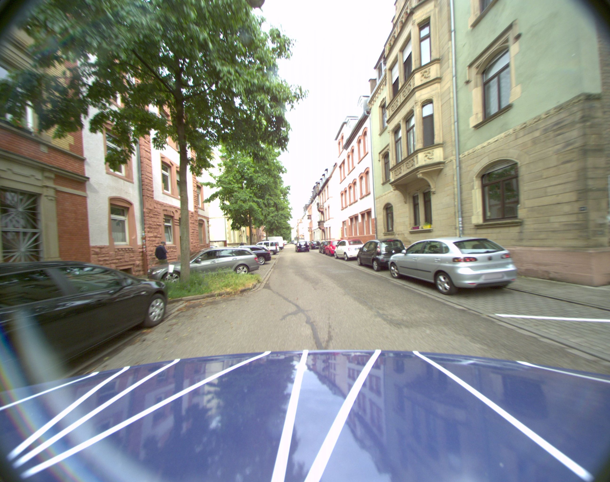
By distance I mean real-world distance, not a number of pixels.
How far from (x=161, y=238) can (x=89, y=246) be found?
4536 mm

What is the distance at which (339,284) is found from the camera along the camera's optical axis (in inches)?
312

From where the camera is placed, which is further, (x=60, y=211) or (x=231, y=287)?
(x=60, y=211)

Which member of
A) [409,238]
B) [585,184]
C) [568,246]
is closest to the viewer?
[585,184]

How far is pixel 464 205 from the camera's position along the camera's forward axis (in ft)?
28.2

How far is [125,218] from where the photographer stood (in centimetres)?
1076

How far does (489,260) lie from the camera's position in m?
4.97

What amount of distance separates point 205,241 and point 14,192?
14250 millimetres

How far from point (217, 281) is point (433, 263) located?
7178 mm

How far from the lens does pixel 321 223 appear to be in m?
40.3

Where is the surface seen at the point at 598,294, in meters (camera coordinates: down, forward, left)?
(1.15, 4.84, -6.60)

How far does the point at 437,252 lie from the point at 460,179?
14.2 feet

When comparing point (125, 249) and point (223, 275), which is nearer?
point (223, 275)

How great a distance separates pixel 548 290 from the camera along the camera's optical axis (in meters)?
5.50

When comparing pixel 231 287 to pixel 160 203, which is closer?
pixel 231 287

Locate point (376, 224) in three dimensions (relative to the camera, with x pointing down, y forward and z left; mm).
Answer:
(-1492, 17163, -5625)

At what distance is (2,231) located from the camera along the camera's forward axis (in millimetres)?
6262

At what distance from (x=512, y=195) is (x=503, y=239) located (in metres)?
3.59

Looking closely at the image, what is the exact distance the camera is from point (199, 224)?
776 inches

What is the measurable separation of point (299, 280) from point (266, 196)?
1321cm

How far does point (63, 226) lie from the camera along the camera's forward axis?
7585 mm

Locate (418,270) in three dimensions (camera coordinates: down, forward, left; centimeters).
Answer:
(80, 638, -334)

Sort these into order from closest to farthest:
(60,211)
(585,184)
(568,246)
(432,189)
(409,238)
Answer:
(585,184) < (568,246) < (60,211) < (432,189) < (409,238)
